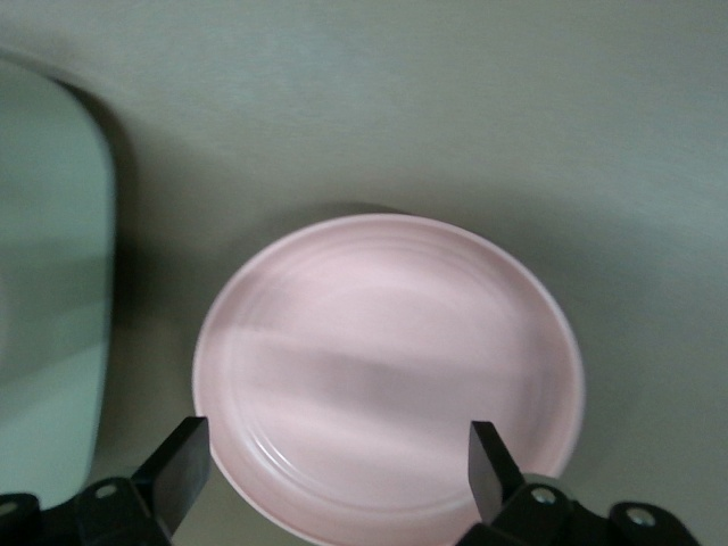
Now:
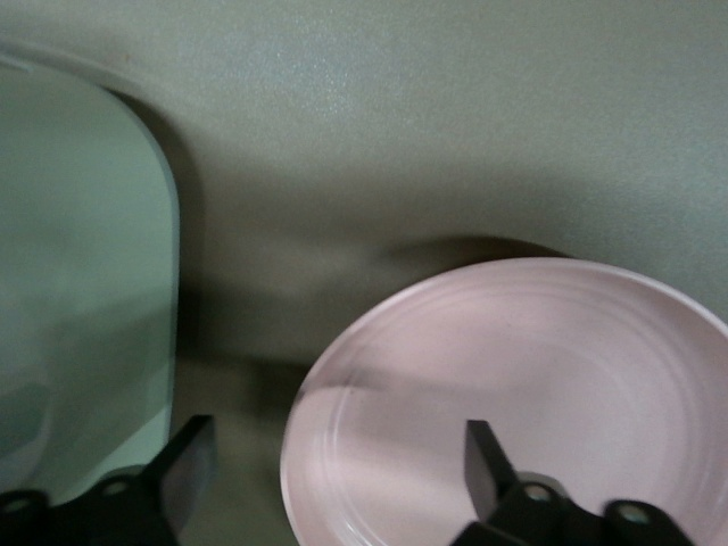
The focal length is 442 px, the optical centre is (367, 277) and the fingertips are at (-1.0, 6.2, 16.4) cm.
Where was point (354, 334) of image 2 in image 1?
[248, 277]
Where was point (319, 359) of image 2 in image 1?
[217, 297]
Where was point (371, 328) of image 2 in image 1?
[264, 272]
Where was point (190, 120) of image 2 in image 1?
[124, 105]
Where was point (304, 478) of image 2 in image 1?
[217, 401]
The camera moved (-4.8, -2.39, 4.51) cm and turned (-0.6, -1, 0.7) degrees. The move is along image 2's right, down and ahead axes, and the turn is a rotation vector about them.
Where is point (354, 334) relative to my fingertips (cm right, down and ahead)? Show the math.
Same point in image 1: (248, 277)
Lens distortion: small
With the camera's turn undone = (248, 277) rotated by (0.6, 1, -0.7) degrees = (256, 274)
Parallax in x = 256 − 354 = -98 px
Pixels from centre = 256 − 367 = -111 px
Depth = (focal length × move right − pixels from centre × move ahead) ÷ parallax = (442 × (-4.8) − (-111) × 4.51) ÷ (-98) = (-2121.6 − (-500.61)) ÷ (-98) = -1620.99 ÷ (-98) = 16.5 cm
Right of the camera = (x − centre x) × depth ÷ focal length = (354 − 367) × 16.5 ÷ 442 = -0.5 cm
Down from the camera = (y − centre y) × depth ÷ focal length = (334 − 277) × 16.5 ÷ 442 = 2.1 cm
From the fingertips = (right, down, depth) − fingertips = (-0.5, 2.1, 16.5) − (-1.0, 6.2, 16.4) = (0.5, -4.1, 0.1) cm
Is that point where the fingertips would close? no
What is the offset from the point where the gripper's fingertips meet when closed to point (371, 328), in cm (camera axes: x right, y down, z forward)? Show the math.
Same point in image 1: (264, 272)
Lens distortion: small
With the camera's turn undone = (264, 272) rotated by (0.6, 1, -0.7) degrees = (272, 269)
Parallax in x = 272 − 371 = -99 px
Pixels from centre = 272 − 367 = -95 px
Depth = (focal length × move right − pixels from centre × move ahead) ÷ parallax = (442 × (-4.8) − (-95) × 4.51) ÷ (-99) = (-2121.6 − (-428.45)) ÷ (-99) = -1693.15 ÷ (-99) = 17.1 cm
Right of the camera = (x − centre x) × depth ÷ focal length = (371 − 367) × 17.1 ÷ 442 = 0.2 cm
Down from the camera = (y − centre y) × depth ÷ focal length = (328 − 277) × 17.1 ÷ 442 = 2.0 cm
From the fingertips = (right, down, depth) − fingertips = (0.2, 2.0, 17.1) − (-1.0, 6.2, 16.4) = (1.2, -4.2, 0.7) cm
Is that point where the fingertips would close? no
